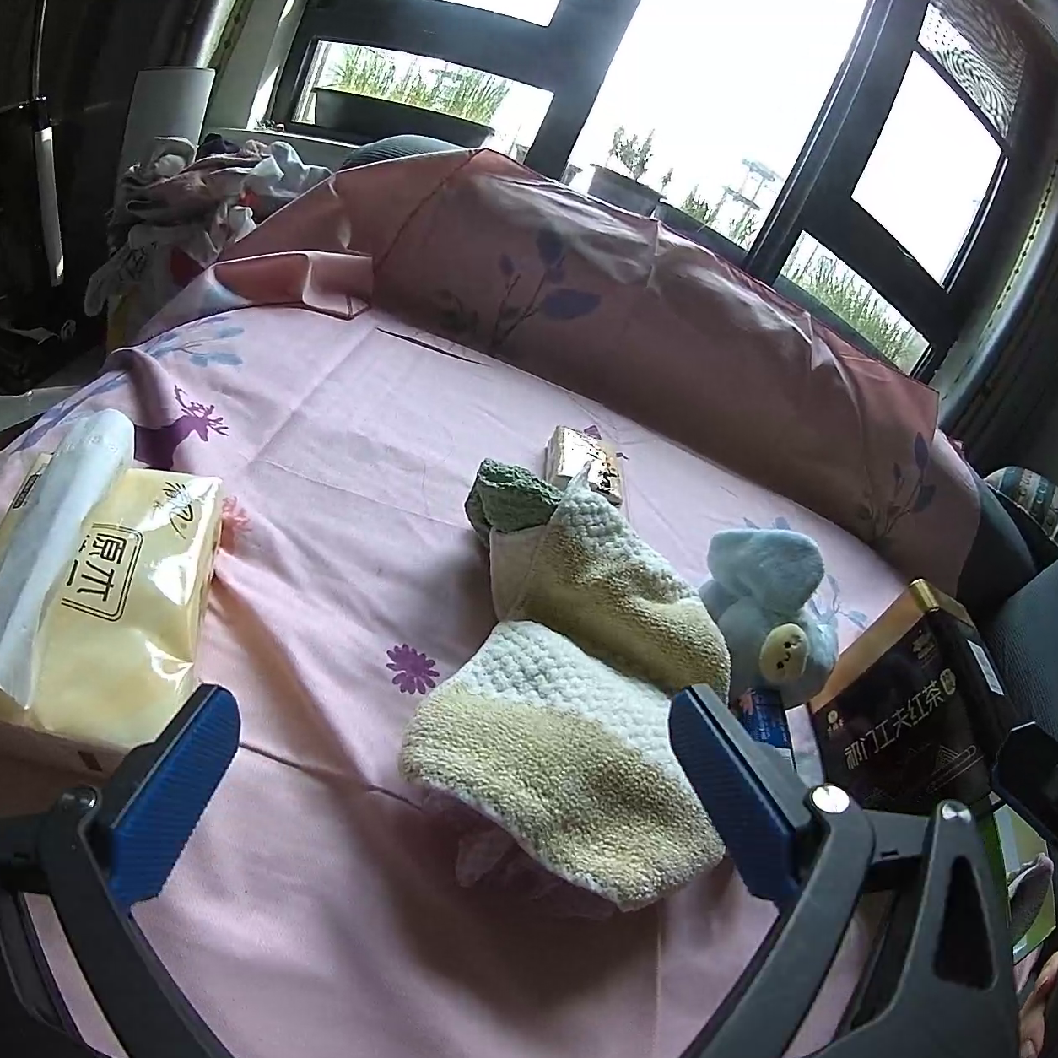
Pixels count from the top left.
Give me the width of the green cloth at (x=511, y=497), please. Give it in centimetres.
4 centimetres.
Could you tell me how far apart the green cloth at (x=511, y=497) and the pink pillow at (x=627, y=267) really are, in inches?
16 inches.
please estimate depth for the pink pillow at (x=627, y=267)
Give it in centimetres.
49 centimetres.
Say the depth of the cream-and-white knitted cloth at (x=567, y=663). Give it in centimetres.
20 centimetres.
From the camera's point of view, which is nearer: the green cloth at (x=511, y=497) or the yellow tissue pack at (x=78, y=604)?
The yellow tissue pack.
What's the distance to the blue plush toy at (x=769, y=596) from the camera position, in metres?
0.23 metres.
